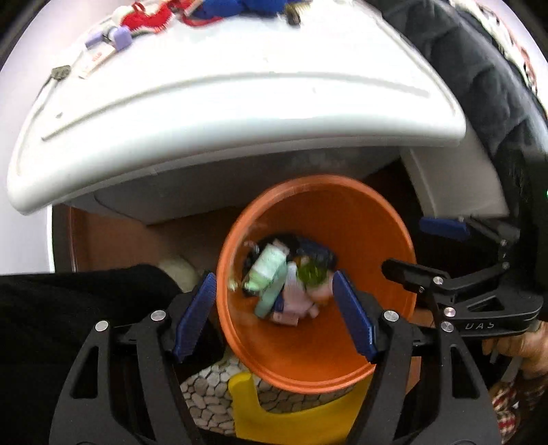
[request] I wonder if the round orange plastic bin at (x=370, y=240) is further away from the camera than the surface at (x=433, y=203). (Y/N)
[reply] N.
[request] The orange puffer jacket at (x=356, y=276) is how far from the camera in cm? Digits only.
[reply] Not visible.
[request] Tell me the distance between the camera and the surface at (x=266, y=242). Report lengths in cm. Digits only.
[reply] 41.1
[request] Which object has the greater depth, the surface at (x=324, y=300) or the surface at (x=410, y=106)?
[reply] surface at (x=324, y=300)
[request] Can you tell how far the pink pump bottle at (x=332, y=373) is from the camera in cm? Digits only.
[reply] No pink pump bottle in this image.
